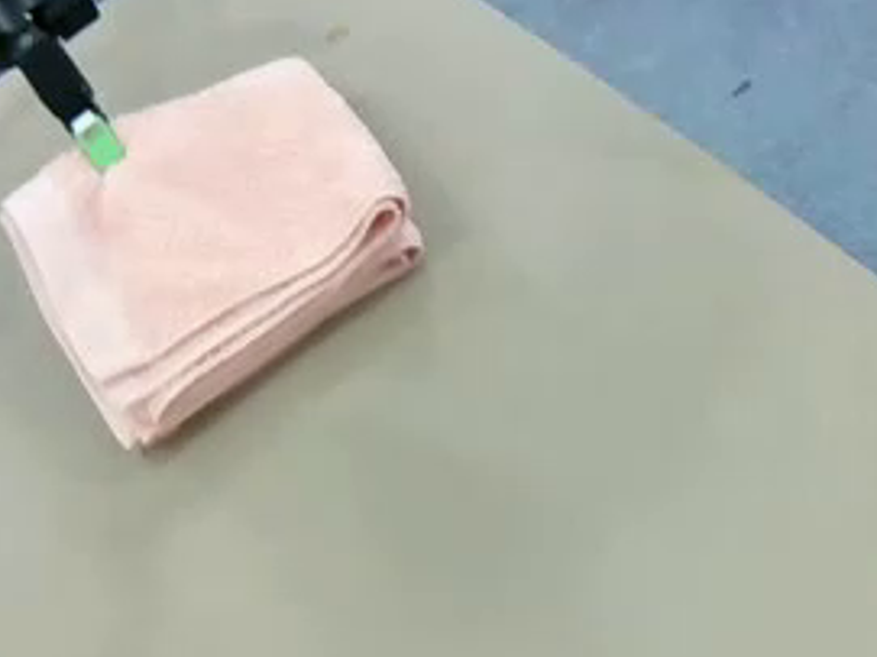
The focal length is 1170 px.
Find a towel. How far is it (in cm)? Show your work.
Position in the image: (250, 215)
Opposite edges: (57, 331), (370, 136)
Span in pixels = √((370 − 57)² + (331 − 136)²) = 369 px
Real span ≈ 24.6 cm
Distance from the camera = focal length × real span ÷ span in pixels = 1170 × 24.6 ÷ 369 = 78.0 cm
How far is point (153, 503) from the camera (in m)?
0.733
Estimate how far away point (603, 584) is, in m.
0.661
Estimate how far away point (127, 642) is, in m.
0.692
